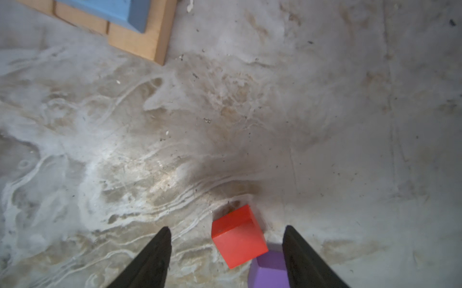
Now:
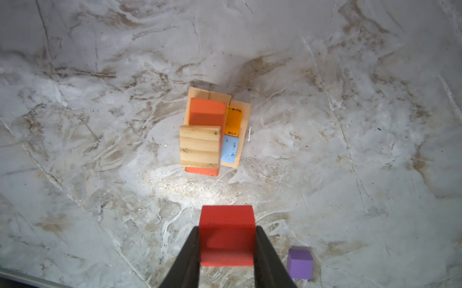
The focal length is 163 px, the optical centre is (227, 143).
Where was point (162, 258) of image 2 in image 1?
[8, 255]
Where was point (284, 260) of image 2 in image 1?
[245, 268]
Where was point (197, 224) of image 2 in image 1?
[78, 193]
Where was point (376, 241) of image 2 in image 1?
[400, 242]
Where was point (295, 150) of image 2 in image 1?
[286, 49]
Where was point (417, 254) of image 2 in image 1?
[456, 265]
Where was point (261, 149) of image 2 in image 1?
[217, 37]
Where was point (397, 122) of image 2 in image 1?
out of view
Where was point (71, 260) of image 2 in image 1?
out of view
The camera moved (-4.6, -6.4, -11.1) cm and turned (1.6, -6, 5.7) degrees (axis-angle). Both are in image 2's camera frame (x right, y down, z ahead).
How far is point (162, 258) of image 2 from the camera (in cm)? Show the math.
Match in image 1: (8, 255)
Lens distortion: small, but non-square pixels can throw off triangulation
Depth ≈ 24.9 cm
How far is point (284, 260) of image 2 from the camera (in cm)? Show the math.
Match in image 1: (245, 268)
Lens distortion: small, but non-square pixels can throw off triangulation
Depth ≈ 24.0 cm
